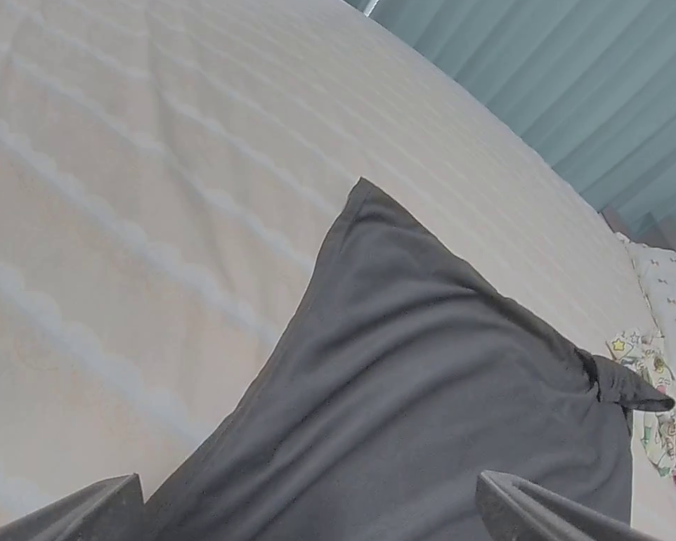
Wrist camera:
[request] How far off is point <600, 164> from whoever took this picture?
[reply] around 147.4 centimeters
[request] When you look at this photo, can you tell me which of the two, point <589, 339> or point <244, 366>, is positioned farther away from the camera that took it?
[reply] point <589, 339>
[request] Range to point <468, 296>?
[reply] around 37.6 centimeters
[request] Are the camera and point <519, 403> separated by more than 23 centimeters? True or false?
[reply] true
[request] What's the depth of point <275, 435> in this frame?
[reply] around 18.4 centimeters
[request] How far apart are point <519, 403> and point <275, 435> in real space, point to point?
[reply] around 26.2 centimeters
